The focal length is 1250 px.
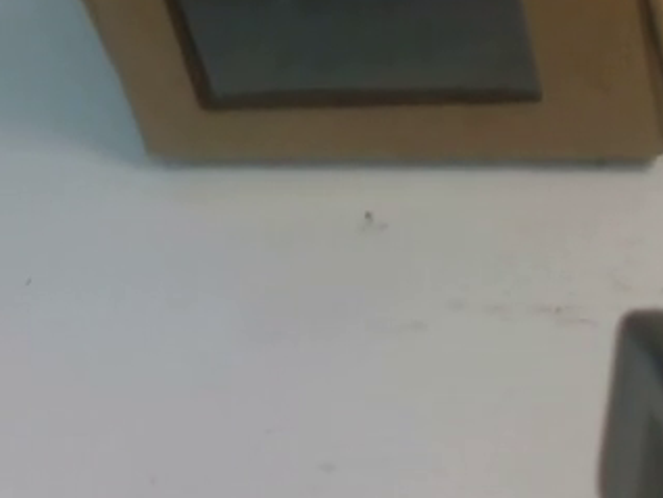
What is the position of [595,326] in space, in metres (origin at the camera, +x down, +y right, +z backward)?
(0.029, 0.099, -0.494)

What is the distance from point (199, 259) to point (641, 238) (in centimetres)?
20.7

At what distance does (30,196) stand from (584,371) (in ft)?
1.18

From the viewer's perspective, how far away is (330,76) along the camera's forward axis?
599 mm

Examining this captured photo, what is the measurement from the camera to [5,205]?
71.3 centimetres

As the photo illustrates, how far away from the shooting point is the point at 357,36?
577 millimetres

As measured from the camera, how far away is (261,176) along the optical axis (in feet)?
2.12

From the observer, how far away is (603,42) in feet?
1.73

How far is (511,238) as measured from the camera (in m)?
0.55

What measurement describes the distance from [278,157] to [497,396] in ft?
0.66

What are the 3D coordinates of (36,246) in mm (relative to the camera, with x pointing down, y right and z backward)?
(-1, -159, -668)

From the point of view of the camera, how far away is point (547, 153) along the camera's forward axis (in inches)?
22.56

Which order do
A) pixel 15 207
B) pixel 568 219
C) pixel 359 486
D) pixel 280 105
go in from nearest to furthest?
1. pixel 359 486
2. pixel 568 219
3. pixel 280 105
4. pixel 15 207

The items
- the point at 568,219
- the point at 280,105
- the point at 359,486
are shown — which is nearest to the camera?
the point at 359,486

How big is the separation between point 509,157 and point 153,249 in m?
0.18

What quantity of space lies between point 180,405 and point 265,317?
0.06 metres

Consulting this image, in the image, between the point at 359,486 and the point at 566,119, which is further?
the point at 566,119

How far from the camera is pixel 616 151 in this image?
0.56 metres

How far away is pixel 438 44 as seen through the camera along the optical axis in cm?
56.1

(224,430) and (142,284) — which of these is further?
(142,284)

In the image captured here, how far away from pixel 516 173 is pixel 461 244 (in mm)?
49

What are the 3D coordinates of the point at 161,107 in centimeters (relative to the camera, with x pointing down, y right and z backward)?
(-7.4, -8.8, -64.8)

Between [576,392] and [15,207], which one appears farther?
[15,207]
